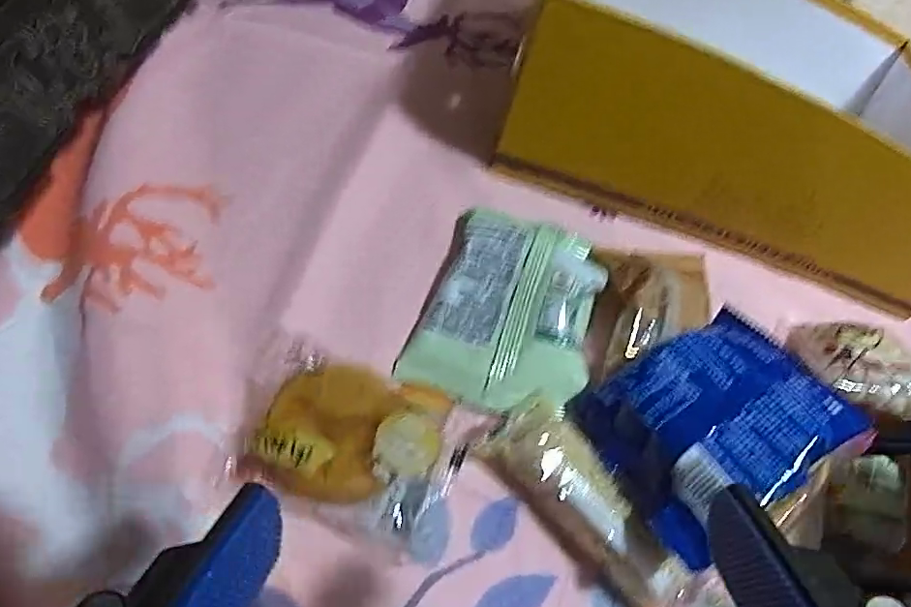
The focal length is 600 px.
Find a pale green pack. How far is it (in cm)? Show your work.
Pixel: (504, 323)
Opposite edges: (438, 290), (584, 338)
Span in the image = sqrt((584 - 438)^2 + (338 - 290)^2) = 154 px
Real span: about 7.0 cm
Depth = focal length * real span / span in the image = 600 * 7.0 / 154 = 27.3 cm
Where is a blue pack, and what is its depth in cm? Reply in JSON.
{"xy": [714, 410], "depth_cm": 22.1}
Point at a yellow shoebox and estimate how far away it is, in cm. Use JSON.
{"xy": [698, 91], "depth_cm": 25.6}
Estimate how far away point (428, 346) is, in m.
0.26
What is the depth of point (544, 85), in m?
0.27
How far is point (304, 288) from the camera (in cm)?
26.6
